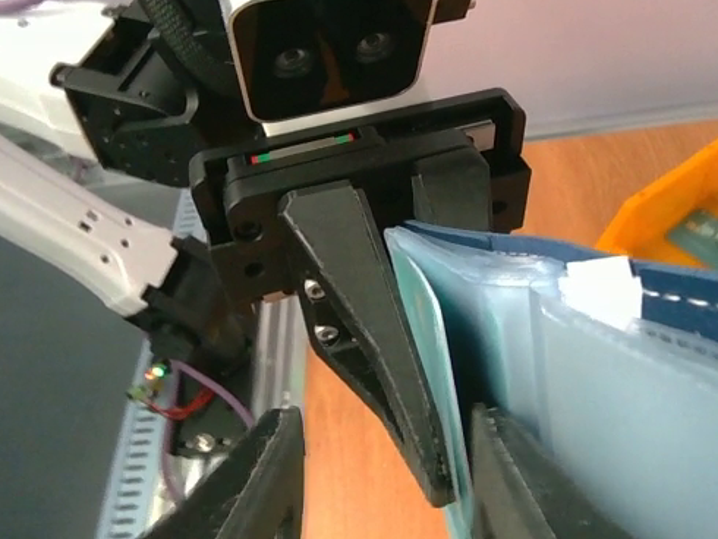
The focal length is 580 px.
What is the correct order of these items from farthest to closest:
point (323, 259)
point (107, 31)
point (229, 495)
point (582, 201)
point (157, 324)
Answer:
point (582, 201) > point (157, 324) > point (107, 31) > point (323, 259) > point (229, 495)

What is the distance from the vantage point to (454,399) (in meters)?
0.107

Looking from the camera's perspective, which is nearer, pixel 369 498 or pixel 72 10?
pixel 72 10

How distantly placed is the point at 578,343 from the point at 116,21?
0.906 feet

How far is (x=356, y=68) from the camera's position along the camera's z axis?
0.128 meters

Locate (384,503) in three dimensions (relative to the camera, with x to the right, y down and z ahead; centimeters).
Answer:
(2.1, 18.8, 47.5)

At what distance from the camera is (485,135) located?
177 millimetres

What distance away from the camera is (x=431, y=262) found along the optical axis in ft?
0.373

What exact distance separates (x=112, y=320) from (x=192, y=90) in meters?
0.453

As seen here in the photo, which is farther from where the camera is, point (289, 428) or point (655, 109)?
point (655, 109)

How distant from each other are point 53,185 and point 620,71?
610 mm

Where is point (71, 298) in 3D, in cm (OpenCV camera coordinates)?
(-32.1, 3.1, 65.6)

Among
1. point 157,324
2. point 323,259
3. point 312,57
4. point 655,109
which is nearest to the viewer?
point 312,57

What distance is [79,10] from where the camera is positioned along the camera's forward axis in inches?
10.87

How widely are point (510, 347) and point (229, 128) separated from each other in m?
0.200

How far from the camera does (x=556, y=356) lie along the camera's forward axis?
0.261ft

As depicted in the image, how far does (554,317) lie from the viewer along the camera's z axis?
79mm

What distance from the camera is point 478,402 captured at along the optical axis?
10.2 centimetres

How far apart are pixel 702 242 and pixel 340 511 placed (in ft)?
1.376

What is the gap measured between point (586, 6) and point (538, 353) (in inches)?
24.69

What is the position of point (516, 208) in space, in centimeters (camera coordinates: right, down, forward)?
(5.3, -2.1, 19.2)

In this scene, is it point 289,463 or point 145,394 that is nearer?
point 289,463

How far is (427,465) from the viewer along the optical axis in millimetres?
124
